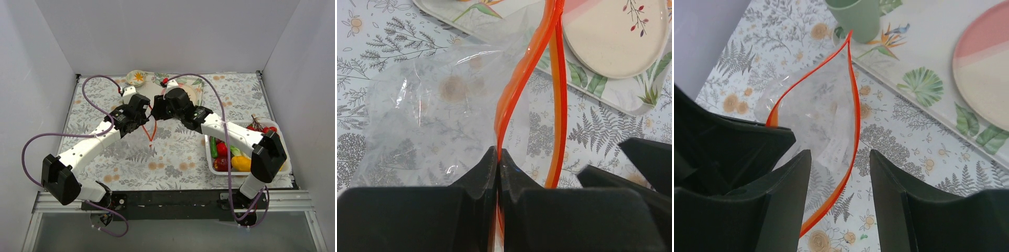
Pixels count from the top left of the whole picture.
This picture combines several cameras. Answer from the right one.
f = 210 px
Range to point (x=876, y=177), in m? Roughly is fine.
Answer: Somewhere near 0.12 meters.
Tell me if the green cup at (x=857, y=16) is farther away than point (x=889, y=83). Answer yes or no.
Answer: no
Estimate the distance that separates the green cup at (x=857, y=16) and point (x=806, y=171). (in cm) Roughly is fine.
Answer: Looks like 27 centimeters.
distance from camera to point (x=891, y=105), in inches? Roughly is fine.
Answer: Somewhere near 14 inches.
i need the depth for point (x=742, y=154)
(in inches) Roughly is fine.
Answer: The camera is 6 inches from point (x=742, y=154).
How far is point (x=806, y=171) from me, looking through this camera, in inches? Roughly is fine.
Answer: I'd say 5 inches.
